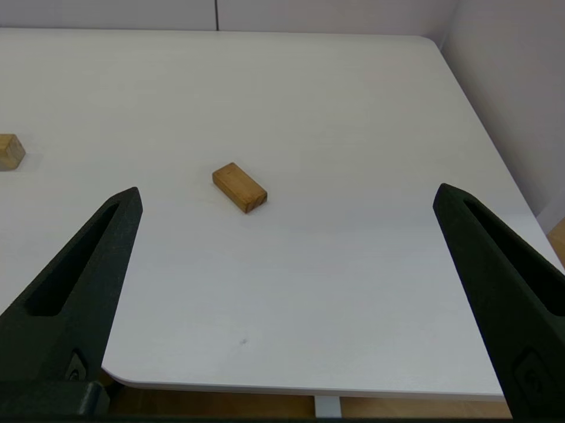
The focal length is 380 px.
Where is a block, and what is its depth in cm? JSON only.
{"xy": [236, 184], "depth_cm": 39.6}
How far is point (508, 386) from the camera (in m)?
0.09
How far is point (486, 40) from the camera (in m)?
0.53
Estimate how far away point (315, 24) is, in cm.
65.4
